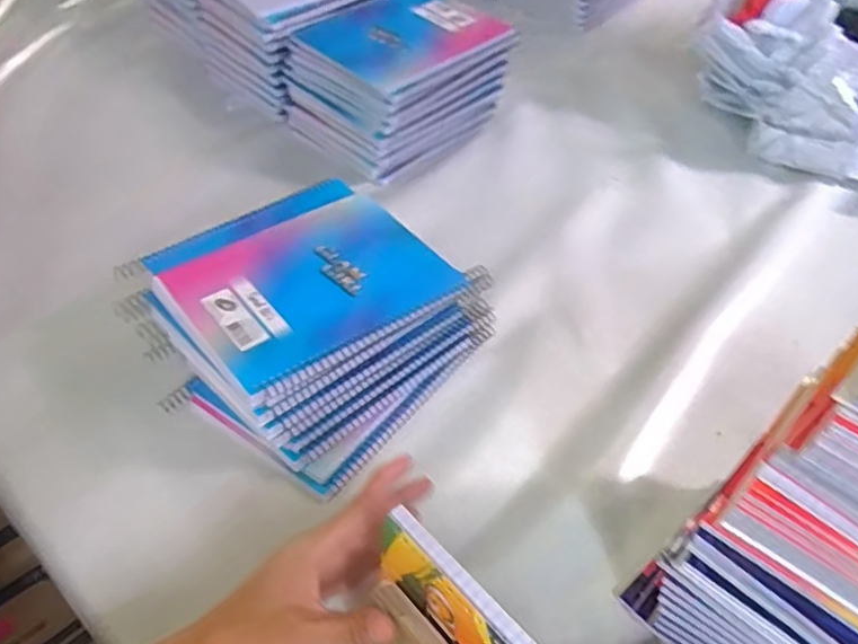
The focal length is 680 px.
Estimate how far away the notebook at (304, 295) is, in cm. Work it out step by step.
Opposite edges: (194, 344), (396, 219)
True span: about 18.3 cm
Span in the image = sqrt((396 - 194)^2 + (344 - 219)^2) = 238 px
Depth = focal length * true span / span in the image = 680 * 18.3 / 238 = 52.3 cm
